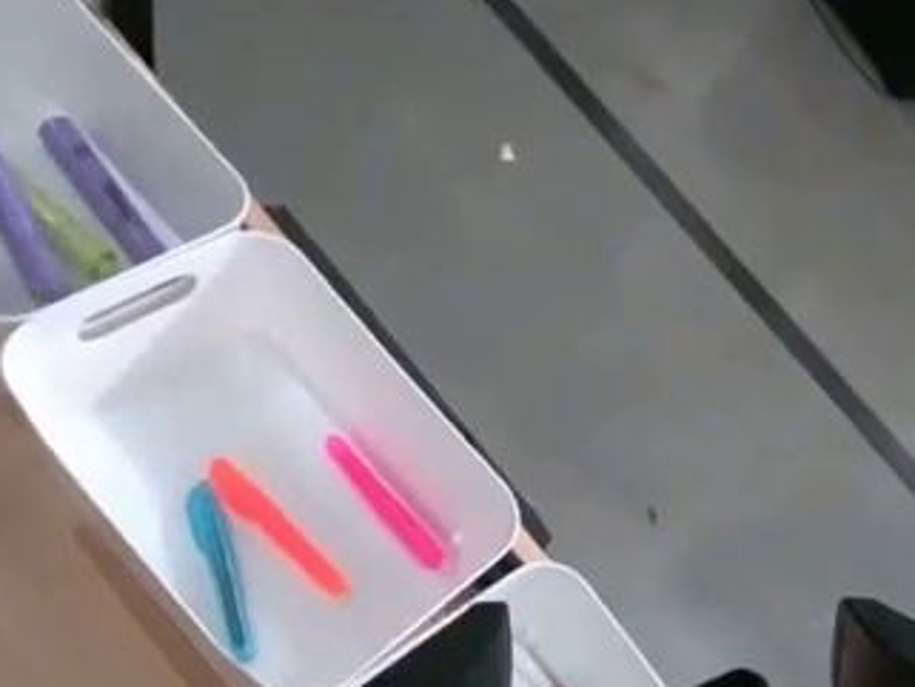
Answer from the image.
Which sideways move, left or right, gets the gripper away from the orange marker seen at (246,503)?
Right.
In this image, would the orange marker seen at (246,503) be right or left of the pink-capped marker seen at (397,517)?
Left.
Would the fingertips go beyond being level with the orange marker seen at (246,503) if the gripper moved 200 mm the way it points? (yes/no)
No.
Would the fingertips stop short of being level with the pink-capped marker seen at (397,517) if the gripper moved 200 mm the way it points? (yes/no)
Yes.
